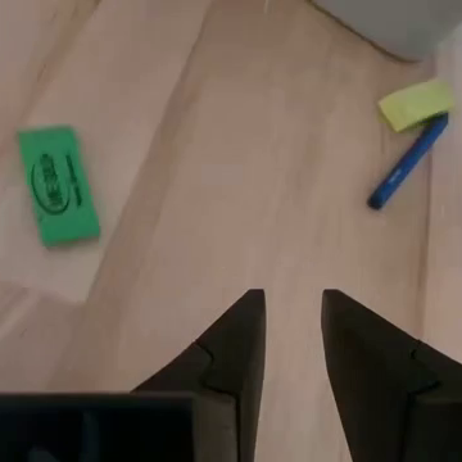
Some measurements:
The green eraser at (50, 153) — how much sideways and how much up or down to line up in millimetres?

91 to the left, 30 up

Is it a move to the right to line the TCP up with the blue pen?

yep

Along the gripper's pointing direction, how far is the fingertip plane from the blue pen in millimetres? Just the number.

98

